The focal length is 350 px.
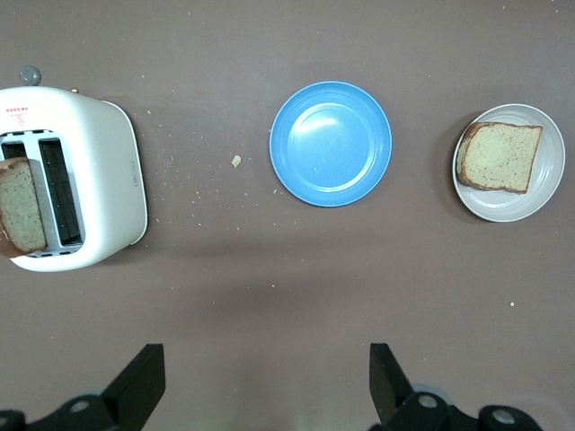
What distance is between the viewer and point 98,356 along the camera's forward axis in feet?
2.041

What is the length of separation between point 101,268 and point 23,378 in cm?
25.4

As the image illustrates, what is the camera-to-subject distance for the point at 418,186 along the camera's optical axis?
606 millimetres

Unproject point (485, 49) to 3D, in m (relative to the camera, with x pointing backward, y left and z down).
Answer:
(-0.574, -0.325, -0.283)

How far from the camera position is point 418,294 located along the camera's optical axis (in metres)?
0.640

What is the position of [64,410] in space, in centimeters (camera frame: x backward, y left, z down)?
(-10.2, 6.7, 5.6)

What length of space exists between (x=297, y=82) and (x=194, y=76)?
165 mm

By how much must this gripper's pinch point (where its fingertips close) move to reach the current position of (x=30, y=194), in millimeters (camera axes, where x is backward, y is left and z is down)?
(-238, 293, -92)

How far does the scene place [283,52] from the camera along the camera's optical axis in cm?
55.4

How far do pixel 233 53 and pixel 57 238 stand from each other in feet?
1.211

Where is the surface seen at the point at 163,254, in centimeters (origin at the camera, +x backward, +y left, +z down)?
(-59.7, 21.9, 6.0)

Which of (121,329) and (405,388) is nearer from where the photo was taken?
(405,388)

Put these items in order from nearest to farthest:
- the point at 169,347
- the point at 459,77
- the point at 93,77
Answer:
the point at 93,77, the point at 459,77, the point at 169,347

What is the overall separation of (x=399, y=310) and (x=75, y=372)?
602mm

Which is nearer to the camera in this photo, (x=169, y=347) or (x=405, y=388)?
(x=405, y=388)

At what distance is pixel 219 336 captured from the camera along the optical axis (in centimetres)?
63.0

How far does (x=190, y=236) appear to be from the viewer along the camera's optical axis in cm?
59.5

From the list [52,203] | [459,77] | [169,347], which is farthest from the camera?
[169,347]

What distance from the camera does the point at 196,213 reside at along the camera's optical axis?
0.588 metres

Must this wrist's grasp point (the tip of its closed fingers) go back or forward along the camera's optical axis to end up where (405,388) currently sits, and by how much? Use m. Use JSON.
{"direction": "back", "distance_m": 0.049}

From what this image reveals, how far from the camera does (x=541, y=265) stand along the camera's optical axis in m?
0.646

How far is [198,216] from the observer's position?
59.0 centimetres

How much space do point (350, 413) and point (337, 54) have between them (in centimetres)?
65.8

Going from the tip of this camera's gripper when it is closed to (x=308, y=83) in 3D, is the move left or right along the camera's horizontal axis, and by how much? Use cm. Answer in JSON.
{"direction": "right", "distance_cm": 4.0}

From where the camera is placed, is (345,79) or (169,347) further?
(169,347)

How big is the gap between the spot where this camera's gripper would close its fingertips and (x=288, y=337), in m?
0.498

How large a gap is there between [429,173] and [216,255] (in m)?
0.397
